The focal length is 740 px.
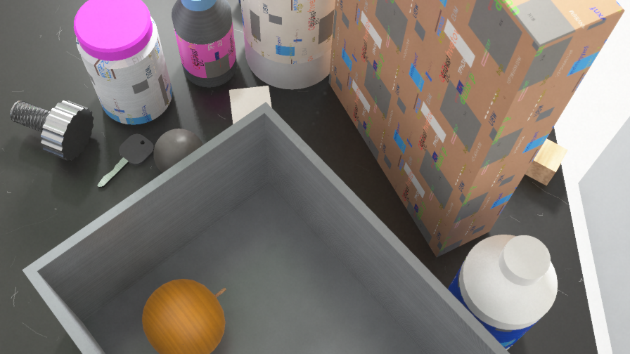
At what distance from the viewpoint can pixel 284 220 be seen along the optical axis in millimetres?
623

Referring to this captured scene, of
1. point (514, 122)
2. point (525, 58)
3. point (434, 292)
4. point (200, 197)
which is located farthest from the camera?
point (200, 197)

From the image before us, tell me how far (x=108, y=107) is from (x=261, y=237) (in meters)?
0.175

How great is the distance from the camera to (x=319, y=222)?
58.5 cm

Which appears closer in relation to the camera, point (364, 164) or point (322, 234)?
point (322, 234)

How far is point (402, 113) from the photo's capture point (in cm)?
55.5

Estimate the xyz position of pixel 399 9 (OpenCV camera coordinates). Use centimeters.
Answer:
(5.5, -11.0, 48.8)

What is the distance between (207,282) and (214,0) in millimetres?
229

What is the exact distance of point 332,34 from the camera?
0.626 metres

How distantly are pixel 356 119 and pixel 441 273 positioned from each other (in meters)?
0.156

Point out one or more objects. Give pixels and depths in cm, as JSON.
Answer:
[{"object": "ball", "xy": [174, 147], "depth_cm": 60.7}, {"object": "bolt", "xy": [57, 126], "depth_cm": 61.0}, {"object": "box", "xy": [461, 95], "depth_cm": 45.6}, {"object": "key", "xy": [130, 155], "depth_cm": 64.6}]

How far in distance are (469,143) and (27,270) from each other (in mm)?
294

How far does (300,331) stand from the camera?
0.580m

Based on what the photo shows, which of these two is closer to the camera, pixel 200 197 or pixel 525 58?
pixel 525 58

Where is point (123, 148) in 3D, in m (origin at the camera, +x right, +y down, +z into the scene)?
(-0.168, -0.025, 0.649)

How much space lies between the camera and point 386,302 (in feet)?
1.876

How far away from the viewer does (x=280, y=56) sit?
0.643m

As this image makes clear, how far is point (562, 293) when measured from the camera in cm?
60.4
